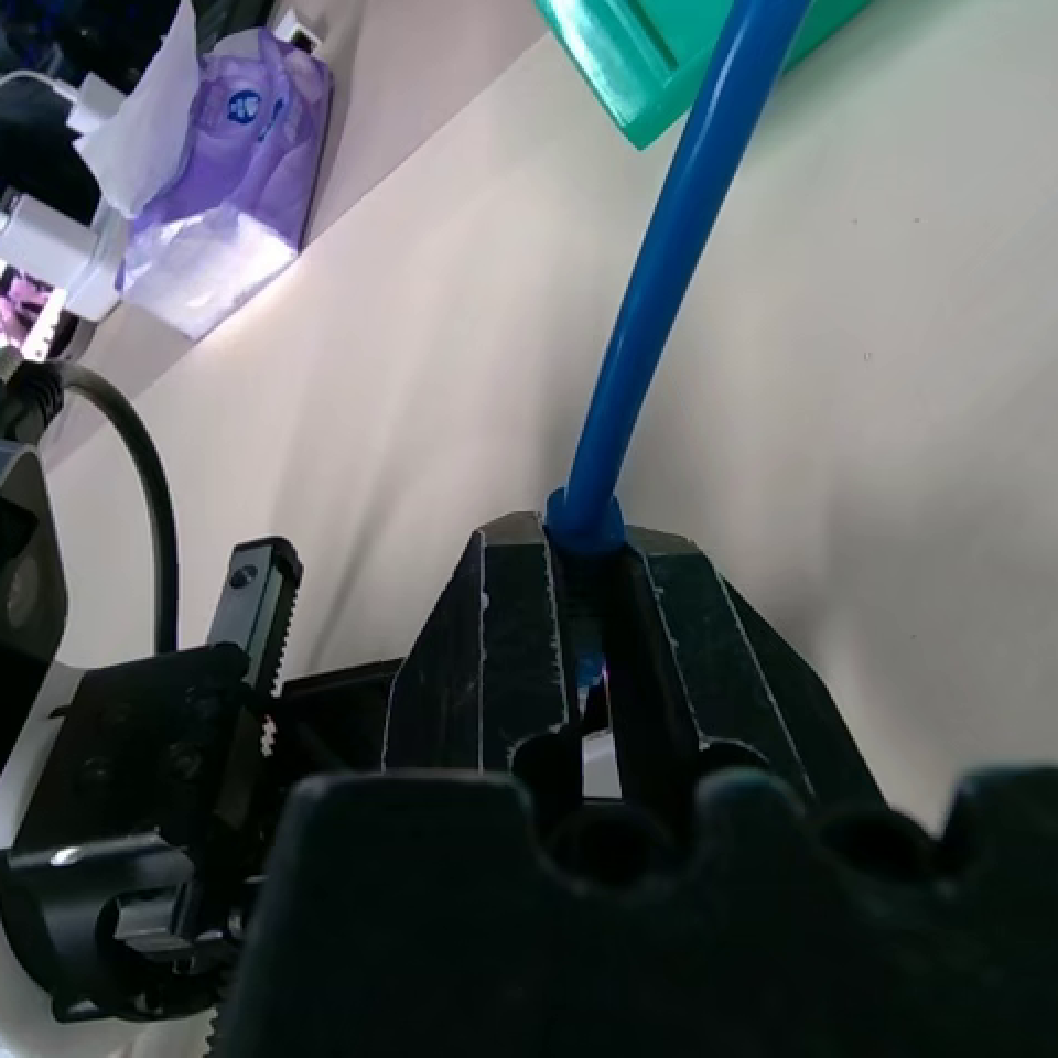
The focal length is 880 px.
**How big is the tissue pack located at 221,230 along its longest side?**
Approximately 5.5 inches.

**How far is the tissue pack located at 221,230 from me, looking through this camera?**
Approximately 14.4 inches.

